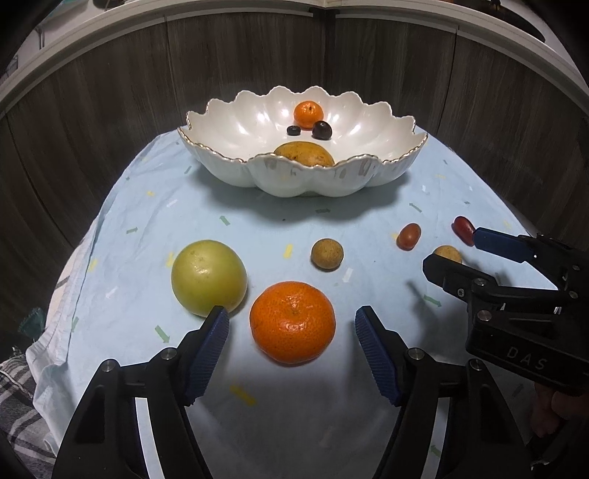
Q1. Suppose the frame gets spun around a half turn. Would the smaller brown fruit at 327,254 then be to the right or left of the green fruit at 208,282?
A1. left

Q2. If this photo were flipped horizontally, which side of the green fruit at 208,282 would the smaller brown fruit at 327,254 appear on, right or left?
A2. left

